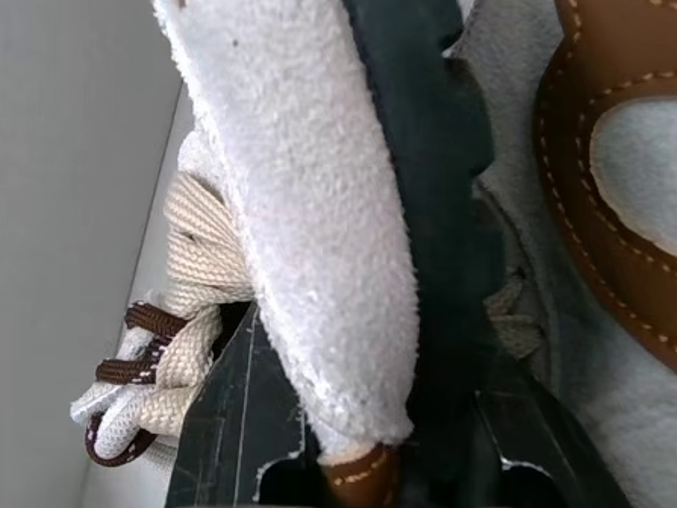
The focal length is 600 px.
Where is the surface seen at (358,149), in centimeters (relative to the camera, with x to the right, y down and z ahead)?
(0.2, -1.0, 5.7)

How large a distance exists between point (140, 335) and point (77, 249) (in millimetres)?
78

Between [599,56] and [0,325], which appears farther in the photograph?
[0,325]

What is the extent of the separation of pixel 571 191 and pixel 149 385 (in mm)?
71

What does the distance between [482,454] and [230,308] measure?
4.7 cm

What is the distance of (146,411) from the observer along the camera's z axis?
9.5 cm

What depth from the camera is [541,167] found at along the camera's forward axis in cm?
7.9

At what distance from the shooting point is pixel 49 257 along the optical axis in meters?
0.166

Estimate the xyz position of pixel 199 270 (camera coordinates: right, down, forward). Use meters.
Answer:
(-0.021, 0.002, 0.091)

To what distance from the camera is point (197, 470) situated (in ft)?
0.196

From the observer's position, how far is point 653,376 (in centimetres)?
7.3

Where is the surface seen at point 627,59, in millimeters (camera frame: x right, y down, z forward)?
(33, -22, 71)

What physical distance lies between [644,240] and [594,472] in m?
0.028

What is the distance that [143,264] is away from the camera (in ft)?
0.544

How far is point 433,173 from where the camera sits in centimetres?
6.1

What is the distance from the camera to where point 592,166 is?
0.075 m

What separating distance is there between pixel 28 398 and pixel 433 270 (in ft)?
0.501

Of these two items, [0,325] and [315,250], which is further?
[0,325]

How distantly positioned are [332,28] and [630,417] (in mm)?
58

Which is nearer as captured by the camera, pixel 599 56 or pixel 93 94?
pixel 599 56

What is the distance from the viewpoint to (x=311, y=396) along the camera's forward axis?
2.29 inches
